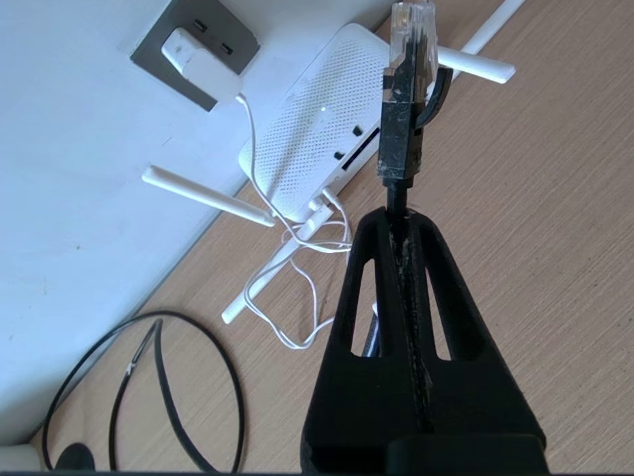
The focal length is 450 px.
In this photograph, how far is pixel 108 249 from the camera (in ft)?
1.602

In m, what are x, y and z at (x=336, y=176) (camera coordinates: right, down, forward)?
(0.020, -0.059, 0.431)

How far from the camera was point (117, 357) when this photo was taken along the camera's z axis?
58.1 centimetres

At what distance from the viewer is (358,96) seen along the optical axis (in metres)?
0.422

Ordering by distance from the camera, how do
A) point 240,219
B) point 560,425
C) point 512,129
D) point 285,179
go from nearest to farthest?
point 560,425 < point 512,129 < point 285,179 < point 240,219

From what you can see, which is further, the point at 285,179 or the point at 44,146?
the point at 285,179

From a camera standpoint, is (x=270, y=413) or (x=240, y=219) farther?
(x=240, y=219)

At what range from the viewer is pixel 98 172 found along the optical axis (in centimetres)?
42.5

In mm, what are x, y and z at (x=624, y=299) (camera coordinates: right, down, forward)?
(223, 44, 302)

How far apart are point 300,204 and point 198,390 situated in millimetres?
243

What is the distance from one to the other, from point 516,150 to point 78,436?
2.039ft

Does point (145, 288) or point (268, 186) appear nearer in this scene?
point (268, 186)

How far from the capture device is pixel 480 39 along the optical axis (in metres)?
0.398

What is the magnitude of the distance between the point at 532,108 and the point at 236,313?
35.7 cm

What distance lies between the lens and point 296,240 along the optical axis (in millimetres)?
458

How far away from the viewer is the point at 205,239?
0.542 metres

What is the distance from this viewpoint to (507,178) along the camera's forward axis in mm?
365

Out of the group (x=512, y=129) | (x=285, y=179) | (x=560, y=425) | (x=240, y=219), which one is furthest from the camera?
(x=240, y=219)

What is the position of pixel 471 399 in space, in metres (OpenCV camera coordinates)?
(0.026, 0.027, 0.072)

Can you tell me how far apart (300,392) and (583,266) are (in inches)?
10.99

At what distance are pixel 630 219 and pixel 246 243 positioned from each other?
1.212 feet

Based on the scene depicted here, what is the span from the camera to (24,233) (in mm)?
428

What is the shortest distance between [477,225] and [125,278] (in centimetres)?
39.2
